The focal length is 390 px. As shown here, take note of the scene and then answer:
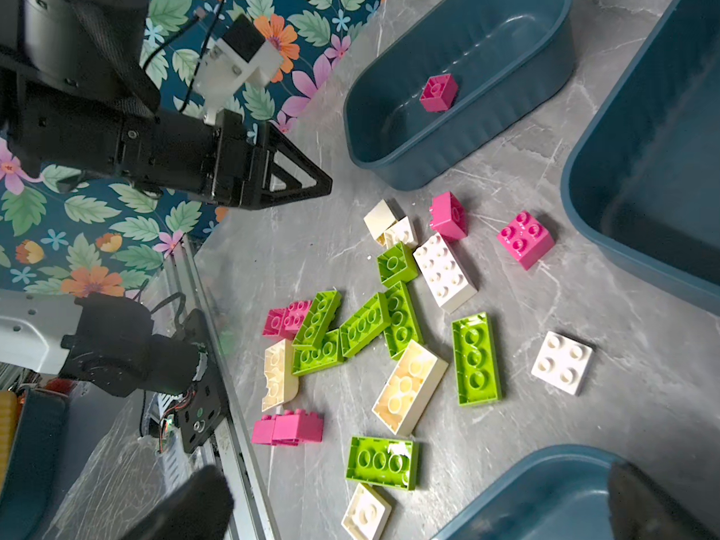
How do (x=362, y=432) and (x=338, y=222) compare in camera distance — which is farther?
(x=338, y=222)

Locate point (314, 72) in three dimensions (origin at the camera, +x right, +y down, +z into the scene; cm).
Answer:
(-8.1, -35.8, 75.5)

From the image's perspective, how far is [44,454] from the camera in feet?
2.31

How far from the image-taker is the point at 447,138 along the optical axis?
35.7 cm

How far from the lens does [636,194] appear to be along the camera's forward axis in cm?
25.7

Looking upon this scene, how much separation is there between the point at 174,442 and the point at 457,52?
1.860 ft

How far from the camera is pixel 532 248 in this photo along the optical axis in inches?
11.11

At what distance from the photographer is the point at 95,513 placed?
576 mm

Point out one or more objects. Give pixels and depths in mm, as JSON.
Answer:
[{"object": "lime bricks", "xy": [363, 324], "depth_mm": 377}]

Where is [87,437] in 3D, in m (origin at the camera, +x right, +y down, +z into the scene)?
(-0.428, 0.251, 0.688)

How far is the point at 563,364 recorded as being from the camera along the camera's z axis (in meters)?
0.24

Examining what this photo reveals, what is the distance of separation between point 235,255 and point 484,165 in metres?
0.42

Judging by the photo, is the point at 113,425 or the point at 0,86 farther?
the point at 113,425

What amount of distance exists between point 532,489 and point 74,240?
2.615 feet

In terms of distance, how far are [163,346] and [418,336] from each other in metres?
0.34

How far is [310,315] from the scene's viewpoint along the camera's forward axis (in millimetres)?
431

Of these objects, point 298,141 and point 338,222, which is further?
point 298,141

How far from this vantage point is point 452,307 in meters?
0.32
